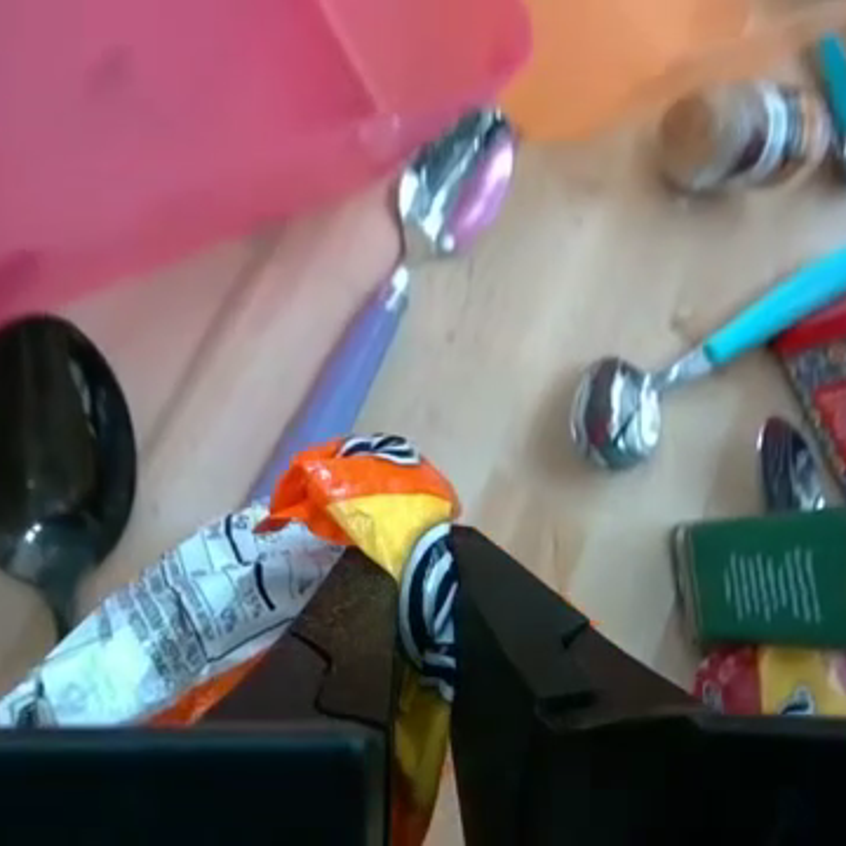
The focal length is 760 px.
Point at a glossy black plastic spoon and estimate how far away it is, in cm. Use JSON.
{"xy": [41, 426], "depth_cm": 19.0}
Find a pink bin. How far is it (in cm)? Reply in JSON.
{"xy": [22, 144], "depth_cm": 21.9}
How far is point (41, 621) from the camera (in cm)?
19.7
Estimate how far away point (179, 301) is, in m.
0.23
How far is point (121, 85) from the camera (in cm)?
23.4
